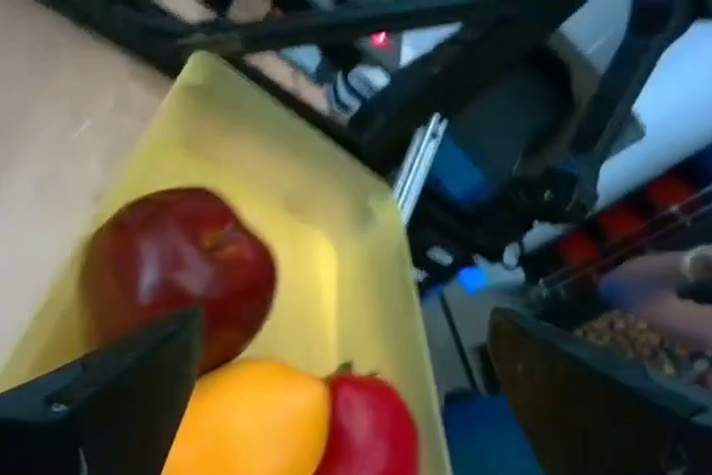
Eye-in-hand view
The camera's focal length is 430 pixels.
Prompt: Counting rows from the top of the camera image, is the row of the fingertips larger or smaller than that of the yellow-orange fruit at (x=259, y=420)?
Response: smaller

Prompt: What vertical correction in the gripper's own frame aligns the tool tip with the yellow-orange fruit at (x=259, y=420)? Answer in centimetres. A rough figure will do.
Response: down by 5 centimetres

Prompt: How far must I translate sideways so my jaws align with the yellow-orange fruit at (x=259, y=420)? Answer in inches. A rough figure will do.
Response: left by 1 inch

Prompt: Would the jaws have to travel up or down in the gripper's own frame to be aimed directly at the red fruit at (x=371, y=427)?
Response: down

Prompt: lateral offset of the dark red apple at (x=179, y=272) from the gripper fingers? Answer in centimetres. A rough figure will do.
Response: left by 6 centimetres

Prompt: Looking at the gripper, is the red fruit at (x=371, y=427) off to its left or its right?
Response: right

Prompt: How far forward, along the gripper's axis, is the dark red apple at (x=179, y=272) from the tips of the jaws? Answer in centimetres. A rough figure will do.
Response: 4 centimetres

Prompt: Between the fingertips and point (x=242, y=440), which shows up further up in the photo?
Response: the fingertips

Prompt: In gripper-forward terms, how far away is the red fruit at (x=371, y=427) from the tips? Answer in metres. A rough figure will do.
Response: 0.05 metres

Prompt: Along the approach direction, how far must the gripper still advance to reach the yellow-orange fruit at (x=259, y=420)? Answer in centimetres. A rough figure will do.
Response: 2 centimetres

